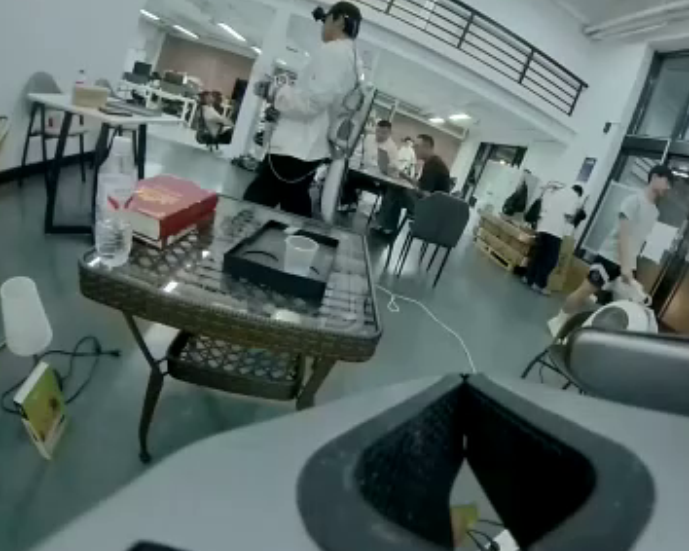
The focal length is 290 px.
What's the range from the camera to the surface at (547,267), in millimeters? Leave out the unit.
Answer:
2934
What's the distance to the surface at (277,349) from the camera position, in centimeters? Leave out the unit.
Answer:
57.2
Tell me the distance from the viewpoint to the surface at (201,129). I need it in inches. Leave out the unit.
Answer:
167.6
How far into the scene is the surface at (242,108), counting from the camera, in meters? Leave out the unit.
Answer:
3.740
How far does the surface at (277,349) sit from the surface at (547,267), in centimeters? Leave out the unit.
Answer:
345.2
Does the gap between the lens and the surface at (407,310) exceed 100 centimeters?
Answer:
Yes.
